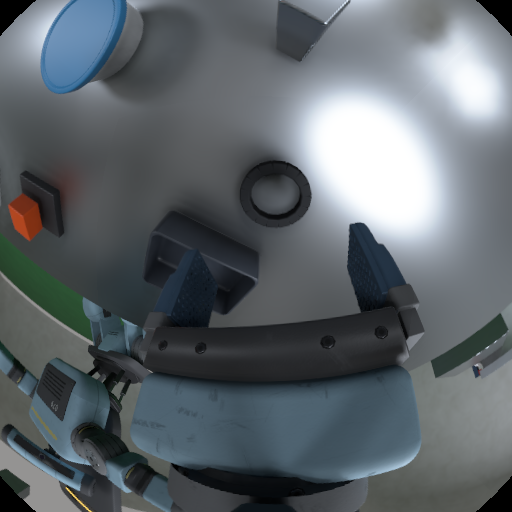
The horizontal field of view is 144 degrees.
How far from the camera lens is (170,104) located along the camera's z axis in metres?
0.133

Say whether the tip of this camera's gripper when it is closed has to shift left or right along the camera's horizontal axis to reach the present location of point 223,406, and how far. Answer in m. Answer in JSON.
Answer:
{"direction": "left", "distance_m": 0.022}

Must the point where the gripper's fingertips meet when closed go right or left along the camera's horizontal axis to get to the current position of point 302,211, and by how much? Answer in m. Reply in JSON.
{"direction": "right", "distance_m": 0.031}

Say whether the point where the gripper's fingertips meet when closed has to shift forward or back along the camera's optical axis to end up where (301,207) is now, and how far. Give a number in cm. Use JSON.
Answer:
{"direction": "forward", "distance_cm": 5.2}

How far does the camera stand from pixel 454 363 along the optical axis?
78.4 cm

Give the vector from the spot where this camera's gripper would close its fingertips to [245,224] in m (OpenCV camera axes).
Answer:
(-0.024, -0.035, 0.084)

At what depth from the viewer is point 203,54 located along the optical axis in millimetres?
103

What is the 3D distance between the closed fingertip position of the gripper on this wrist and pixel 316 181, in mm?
95

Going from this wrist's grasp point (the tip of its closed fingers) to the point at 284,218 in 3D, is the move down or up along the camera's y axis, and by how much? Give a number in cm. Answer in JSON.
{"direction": "up", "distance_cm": 3.8}

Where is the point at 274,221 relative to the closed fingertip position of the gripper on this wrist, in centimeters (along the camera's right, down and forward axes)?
(0.5, -3.5, 6.5)

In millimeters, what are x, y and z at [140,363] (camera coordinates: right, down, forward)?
(-464, 431, 646)

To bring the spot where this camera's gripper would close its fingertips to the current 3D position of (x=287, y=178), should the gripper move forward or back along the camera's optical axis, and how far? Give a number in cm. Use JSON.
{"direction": "forward", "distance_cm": 4.6}

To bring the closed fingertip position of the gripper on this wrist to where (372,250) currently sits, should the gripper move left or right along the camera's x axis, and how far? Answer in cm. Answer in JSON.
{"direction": "right", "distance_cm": 4.3}

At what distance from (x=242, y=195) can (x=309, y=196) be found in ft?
0.200

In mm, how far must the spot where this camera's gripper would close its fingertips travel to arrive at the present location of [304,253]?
113

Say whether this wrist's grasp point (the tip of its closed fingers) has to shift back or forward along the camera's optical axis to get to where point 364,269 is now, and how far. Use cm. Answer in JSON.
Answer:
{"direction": "back", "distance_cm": 4.1}

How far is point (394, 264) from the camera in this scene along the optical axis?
7.7cm

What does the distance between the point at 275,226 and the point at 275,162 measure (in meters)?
0.064

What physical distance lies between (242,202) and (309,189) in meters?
0.062

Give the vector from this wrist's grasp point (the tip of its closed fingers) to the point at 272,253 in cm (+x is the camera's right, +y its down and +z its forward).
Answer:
(0.7, -0.5, 10.8)
